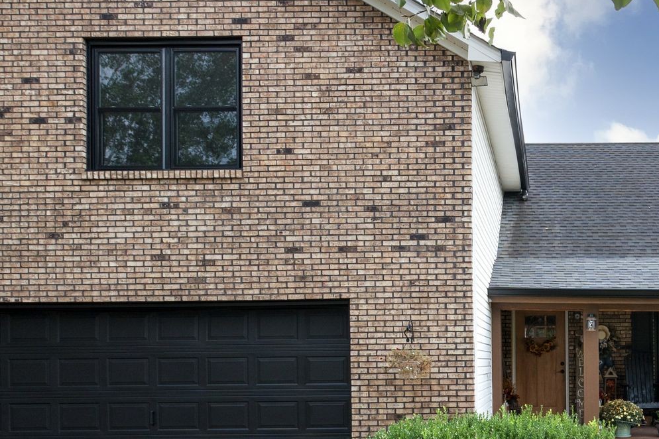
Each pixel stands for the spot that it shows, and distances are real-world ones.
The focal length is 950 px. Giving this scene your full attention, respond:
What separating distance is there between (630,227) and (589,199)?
1547 mm

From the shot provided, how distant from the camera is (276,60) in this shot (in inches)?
429

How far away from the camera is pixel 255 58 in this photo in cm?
1094

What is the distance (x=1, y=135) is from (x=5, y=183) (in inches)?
21.7

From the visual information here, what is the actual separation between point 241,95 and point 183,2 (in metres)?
1.28

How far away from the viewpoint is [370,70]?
10792 millimetres

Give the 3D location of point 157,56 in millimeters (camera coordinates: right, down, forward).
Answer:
(-1989, -1900, 11261)

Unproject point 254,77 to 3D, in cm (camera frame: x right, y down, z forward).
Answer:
(-85, -162, 1093)

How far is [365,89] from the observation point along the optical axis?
10784 mm

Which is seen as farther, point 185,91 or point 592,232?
point 592,232

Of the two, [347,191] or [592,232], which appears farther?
[592,232]

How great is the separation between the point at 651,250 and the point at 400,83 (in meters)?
5.95

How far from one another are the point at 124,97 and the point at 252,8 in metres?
1.82

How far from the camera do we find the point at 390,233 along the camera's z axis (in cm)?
1062

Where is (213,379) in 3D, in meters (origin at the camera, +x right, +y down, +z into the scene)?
(-1.32, 1.84, 11.07)

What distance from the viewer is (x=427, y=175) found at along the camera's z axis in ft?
34.7

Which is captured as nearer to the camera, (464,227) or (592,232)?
(464,227)

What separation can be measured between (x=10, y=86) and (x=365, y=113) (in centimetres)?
408

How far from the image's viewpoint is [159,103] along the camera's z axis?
1119cm

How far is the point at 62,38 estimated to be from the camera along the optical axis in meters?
11.2

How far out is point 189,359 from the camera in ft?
36.5
